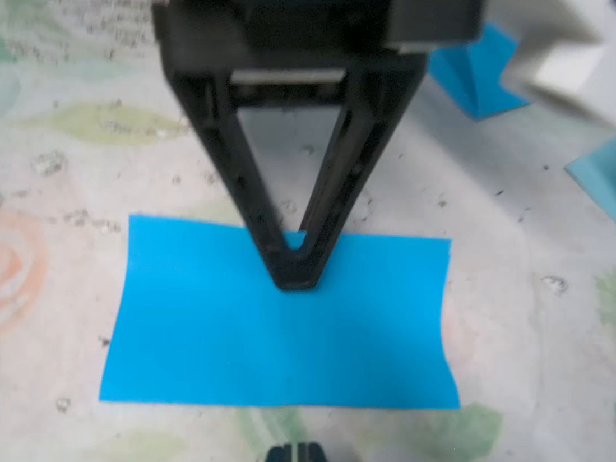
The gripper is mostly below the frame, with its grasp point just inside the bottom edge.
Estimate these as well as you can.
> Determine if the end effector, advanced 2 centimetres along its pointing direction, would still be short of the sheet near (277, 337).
Yes.
